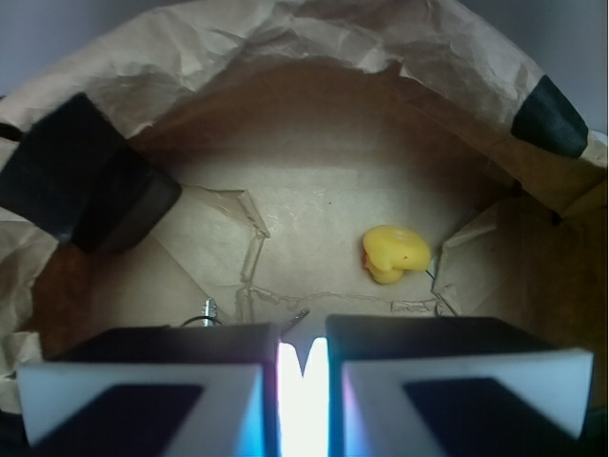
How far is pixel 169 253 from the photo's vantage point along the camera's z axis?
175 millimetres

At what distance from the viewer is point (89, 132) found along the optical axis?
0.310ft

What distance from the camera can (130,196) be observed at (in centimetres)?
14.4

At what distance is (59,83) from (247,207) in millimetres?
105

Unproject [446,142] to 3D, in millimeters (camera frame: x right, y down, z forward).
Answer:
(88, -51, 171)

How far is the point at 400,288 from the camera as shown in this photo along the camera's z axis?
17.7cm

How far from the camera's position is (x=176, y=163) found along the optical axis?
176mm

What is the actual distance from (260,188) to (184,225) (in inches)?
1.88

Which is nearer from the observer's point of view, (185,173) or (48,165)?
(48,165)

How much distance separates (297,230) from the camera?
179 millimetres

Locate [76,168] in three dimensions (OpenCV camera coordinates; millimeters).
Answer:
(-66, -20, 93)

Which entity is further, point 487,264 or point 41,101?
point 487,264

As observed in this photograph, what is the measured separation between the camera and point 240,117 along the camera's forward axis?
0.545 feet

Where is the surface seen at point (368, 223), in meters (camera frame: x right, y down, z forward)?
(0.045, -0.006, 0.178)

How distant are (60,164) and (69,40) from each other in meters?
0.15

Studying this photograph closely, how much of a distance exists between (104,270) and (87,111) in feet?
0.35

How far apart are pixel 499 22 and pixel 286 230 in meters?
0.19

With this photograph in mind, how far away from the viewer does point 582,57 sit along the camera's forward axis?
0.18 m

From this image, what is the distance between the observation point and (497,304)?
0.567ft

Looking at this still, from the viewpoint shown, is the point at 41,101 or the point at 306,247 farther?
the point at 306,247

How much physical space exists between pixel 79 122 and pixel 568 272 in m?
0.22
